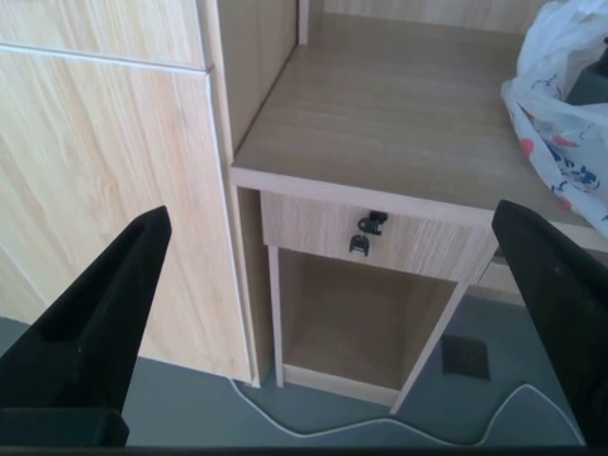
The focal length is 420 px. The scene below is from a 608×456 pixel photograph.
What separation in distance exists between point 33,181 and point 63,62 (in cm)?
22.1

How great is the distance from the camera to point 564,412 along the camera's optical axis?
994 millimetres

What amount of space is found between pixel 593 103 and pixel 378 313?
2.153ft

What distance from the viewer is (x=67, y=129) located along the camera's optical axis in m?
0.489

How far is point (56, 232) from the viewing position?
651 millimetres

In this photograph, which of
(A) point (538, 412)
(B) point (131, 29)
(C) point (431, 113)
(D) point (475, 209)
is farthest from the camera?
(A) point (538, 412)

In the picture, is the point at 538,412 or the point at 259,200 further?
the point at 538,412

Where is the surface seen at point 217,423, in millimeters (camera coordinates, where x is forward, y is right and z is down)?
(930, -196, 442)

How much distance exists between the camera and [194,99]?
42.6 centimetres

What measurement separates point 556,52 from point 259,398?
34.14 inches

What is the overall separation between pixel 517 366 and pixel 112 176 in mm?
1026

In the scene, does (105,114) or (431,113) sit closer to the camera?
(105,114)

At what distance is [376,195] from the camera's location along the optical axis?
0.469m

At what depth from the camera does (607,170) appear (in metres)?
0.421

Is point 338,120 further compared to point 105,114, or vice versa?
point 338,120

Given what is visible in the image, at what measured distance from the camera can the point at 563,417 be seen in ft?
3.235

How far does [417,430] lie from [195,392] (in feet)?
1.705

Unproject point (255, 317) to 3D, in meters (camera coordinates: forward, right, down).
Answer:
(0.758, -0.089, 0.163)

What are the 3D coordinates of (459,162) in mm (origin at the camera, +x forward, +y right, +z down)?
(506, 185, -78)

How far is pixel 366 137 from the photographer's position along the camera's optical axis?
1.734ft

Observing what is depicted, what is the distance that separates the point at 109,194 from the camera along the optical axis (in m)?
0.557

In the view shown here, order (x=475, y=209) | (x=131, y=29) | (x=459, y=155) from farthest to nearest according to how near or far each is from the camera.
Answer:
(x=459, y=155), (x=475, y=209), (x=131, y=29)

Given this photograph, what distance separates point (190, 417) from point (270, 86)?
75.0 cm
